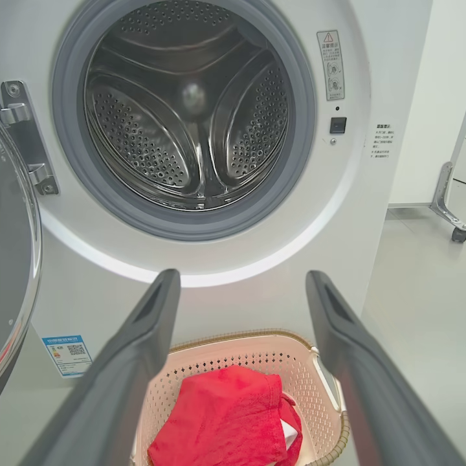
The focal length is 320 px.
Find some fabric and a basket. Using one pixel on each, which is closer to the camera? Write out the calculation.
Fabric: at (221, 431), depth ≈ 39.2 cm
Basket: at (273, 351), depth ≈ 50.6 cm
Comparison: 39.2 < 50.6
Answer: fabric
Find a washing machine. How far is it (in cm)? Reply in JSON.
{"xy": [92, 143], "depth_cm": 39.1}
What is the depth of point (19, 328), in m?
0.260
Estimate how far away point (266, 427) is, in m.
0.419
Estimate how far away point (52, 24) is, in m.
0.314
